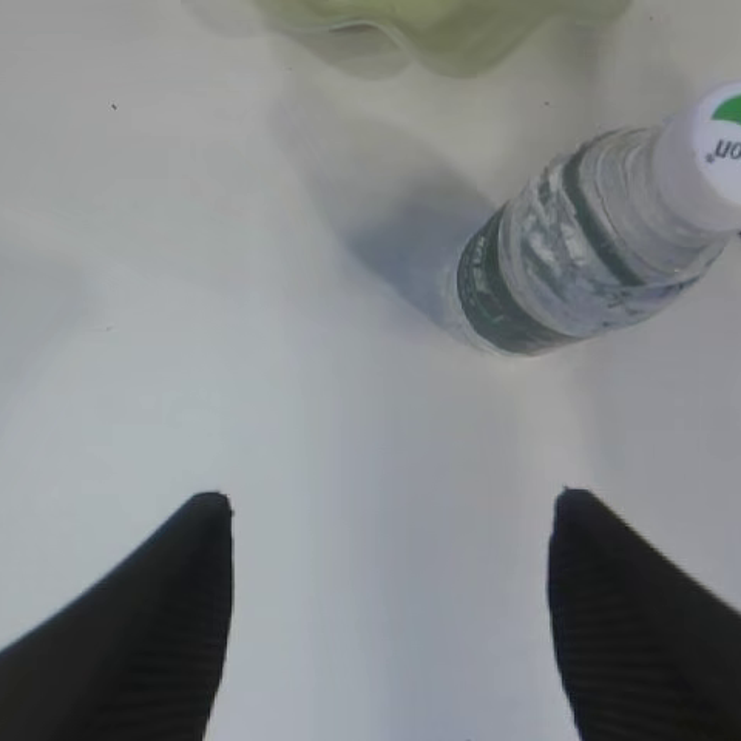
[request] Does the TCP fall short of the bottle located at column 627, row 219 after 58 mm along its heading?
a. Yes
b. No
[reply] a
[request] Shift needed to aim at the bottle located at column 627, row 219, excluding any forward motion?
a. left: 61 mm, down: 33 mm
b. right: 61 mm, up: 33 mm
c. right: 61 mm, down: 33 mm
d. left: 61 mm, up: 33 mm
[reply] b
